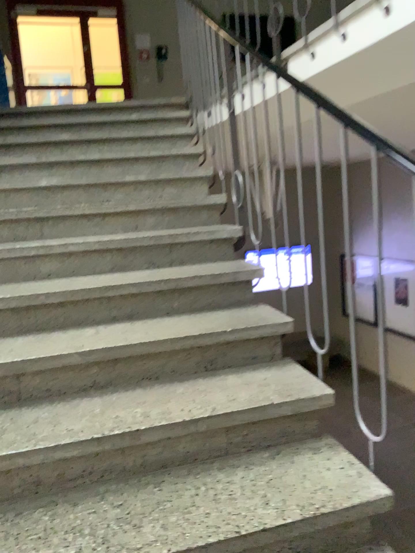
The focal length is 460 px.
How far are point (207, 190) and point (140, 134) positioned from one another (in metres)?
0.96

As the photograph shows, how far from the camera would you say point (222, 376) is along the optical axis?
1.62 meters

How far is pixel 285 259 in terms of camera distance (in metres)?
1.74

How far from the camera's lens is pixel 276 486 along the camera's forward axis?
1.23 meters

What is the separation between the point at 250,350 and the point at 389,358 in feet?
2.01

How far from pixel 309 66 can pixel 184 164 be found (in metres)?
0.93

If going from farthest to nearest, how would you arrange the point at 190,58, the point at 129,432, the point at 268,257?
the point at 190,58 → the point at 268,257 → the point at 129,432

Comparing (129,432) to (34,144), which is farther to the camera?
(34,144)

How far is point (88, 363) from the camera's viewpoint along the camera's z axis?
5.14ft

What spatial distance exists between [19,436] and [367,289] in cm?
104

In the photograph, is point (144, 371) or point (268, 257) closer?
point (144, 371)

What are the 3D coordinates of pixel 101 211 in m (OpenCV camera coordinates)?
(-0.54, -0.30, 2.37)

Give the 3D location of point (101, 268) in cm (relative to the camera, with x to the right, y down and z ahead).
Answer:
(-48, -1, 210)

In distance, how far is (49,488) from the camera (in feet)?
4.22

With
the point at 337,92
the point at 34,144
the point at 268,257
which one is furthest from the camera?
the point at 34,144

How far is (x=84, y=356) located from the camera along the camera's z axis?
1.56m

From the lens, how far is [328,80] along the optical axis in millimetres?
2613

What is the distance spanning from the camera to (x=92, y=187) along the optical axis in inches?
101

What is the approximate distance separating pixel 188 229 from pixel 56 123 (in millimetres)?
1860

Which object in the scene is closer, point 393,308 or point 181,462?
point 393,308

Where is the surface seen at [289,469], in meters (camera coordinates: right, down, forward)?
(0.23, 0.56, 1.30)

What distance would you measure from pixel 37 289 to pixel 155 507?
1.00 meters

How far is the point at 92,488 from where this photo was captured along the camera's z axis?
1.28 m
